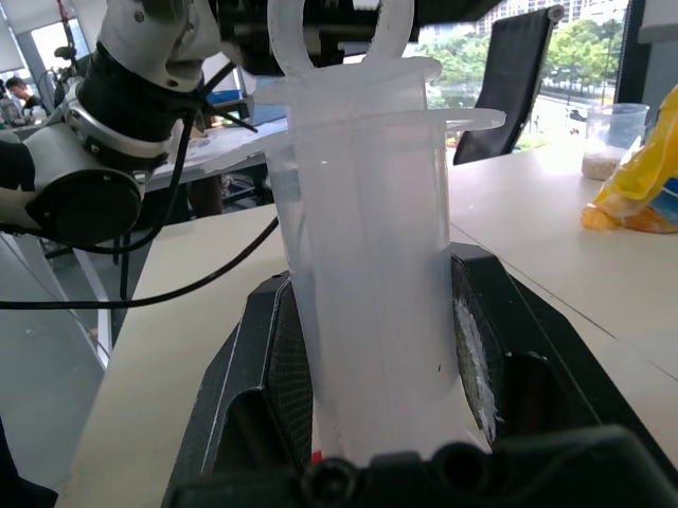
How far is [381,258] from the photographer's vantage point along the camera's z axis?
77 mm

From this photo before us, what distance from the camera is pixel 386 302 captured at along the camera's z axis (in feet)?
0.261

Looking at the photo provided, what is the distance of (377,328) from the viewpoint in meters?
0.081

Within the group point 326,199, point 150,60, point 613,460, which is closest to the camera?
point 613,460

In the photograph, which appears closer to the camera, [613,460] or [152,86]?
[613,460]

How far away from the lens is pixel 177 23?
0.208m

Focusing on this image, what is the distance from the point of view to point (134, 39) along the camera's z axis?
21.5 cm

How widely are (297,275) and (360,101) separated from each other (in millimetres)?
34

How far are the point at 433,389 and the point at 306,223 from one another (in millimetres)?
43

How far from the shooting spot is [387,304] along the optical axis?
3.14 inches

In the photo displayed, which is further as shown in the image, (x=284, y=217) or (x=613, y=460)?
(x=284, y=217)

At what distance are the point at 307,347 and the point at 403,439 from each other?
1.08 inches

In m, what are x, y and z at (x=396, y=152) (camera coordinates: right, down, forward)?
(0.011, -0.018, 0.073)

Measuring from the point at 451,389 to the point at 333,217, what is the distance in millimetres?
45

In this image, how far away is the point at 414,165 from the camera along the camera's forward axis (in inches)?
2.92

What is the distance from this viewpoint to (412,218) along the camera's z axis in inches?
3.03

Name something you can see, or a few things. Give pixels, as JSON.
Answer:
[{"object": "clear barrel", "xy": [366, 307]}]

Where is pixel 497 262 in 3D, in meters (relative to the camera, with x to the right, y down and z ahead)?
(0.030, 0.002, 0.077)
